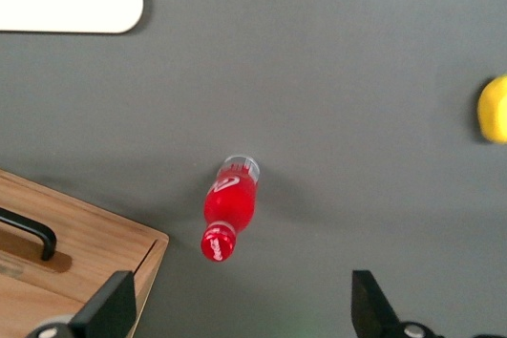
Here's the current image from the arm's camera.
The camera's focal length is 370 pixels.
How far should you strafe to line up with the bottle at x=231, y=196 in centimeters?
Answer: left: 2.2
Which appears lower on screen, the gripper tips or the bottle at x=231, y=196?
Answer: the gripper tips
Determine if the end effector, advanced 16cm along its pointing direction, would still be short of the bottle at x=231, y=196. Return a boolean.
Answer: true
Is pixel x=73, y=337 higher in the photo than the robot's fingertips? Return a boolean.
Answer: false
